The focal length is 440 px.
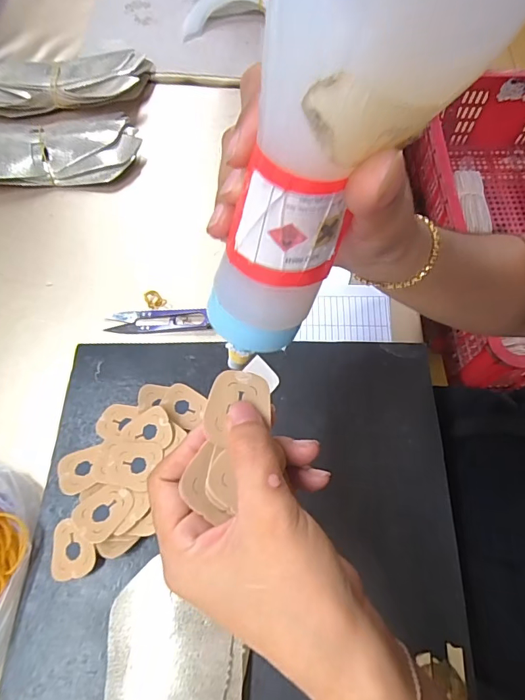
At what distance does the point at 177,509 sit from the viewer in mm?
199

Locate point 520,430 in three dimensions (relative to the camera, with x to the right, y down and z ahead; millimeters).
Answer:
(237, 73, 398)

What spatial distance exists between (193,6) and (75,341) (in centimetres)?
46.5

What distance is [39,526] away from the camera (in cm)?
33.9

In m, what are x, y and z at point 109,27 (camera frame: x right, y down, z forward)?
(-0.197, -0.420, 0.563)

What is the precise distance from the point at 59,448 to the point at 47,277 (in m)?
0.177

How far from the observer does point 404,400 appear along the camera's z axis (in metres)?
0.366

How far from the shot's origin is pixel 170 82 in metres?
0.539

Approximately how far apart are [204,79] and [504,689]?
0.677 metres

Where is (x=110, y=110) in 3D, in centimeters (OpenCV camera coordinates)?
(-17.6, -28.0, 51.0)

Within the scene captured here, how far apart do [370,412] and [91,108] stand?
0.463 meters

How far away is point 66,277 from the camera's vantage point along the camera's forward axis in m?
0.440

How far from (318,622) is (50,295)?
1.240 ft

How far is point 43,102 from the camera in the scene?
1.654 feet

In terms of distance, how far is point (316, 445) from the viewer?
0.222 m

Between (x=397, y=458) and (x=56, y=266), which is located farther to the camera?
(x=56, y=266)

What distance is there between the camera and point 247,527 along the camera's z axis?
18.5 cm

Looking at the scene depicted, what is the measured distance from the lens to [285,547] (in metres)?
0.179

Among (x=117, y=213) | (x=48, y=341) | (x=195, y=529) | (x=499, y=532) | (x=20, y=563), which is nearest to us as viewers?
(x=195, y=529)

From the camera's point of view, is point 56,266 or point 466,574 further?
point 56,266

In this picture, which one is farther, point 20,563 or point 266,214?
point 20,563

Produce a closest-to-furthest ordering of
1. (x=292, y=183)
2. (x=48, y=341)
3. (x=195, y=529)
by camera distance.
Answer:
(x=292, y=183) < (x=195, y=529) < (x=48, y=341)

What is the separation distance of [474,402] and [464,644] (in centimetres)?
23.8
